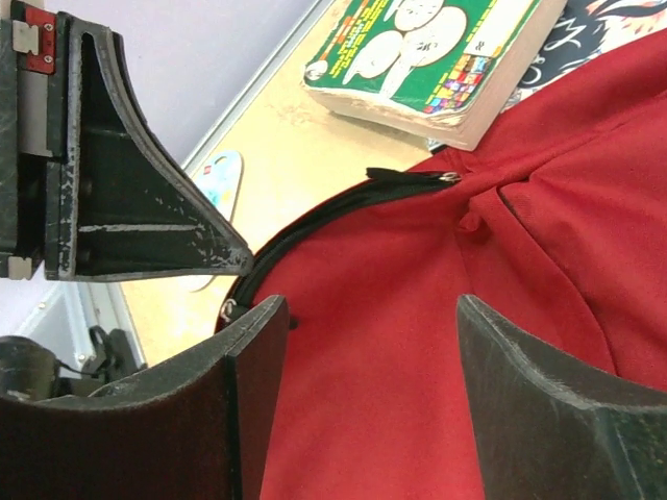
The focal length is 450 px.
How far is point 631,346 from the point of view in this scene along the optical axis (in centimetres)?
19.2

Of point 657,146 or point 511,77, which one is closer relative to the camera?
point 657,146

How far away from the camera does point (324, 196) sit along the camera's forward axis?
41.1cm

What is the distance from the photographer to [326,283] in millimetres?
297

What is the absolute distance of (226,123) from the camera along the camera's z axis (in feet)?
1.959

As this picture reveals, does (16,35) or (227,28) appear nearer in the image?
(16,35)

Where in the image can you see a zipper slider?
(229, 308)

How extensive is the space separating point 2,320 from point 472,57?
27.33 inches

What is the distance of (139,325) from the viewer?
0.517 metres

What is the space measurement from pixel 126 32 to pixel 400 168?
37.4 centimetres

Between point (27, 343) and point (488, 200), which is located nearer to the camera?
point (488, 200)

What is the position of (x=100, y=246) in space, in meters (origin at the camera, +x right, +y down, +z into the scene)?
(-0.097, -0.001, 0.198)

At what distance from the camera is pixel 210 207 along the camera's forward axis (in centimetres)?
21.3

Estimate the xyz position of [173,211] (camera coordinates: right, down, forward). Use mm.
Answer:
(-69, -16, 204)

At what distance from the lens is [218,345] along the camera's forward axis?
10.2cm

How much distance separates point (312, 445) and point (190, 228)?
152 millimetres

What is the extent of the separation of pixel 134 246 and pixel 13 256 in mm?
43

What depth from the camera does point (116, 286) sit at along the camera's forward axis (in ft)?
1.892
